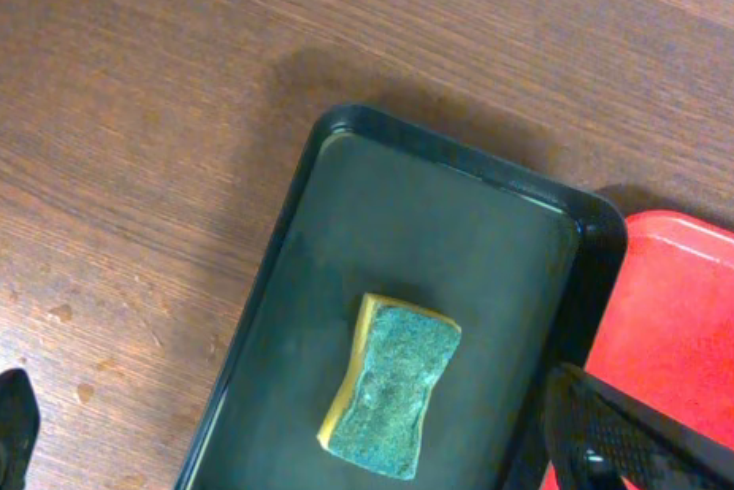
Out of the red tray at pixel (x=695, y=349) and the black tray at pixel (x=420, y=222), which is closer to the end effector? That would be the black tray.
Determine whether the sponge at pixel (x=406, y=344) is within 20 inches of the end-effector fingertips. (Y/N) Y
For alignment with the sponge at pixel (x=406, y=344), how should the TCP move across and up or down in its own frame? It's 2.6 inches right and 4.9 inches down in the gripper's frame.
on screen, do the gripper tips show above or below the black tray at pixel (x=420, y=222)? The gripper tips appear below the black tray at pixel (x=420, y=222) in the photo.
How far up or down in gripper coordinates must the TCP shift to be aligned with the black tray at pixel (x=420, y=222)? Move the gripper 3.0 inches down.
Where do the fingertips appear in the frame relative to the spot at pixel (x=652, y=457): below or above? In the frame, the fingertips are above the spot at pixel (x=652, y=457).
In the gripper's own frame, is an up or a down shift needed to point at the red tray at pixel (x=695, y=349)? Shift down.
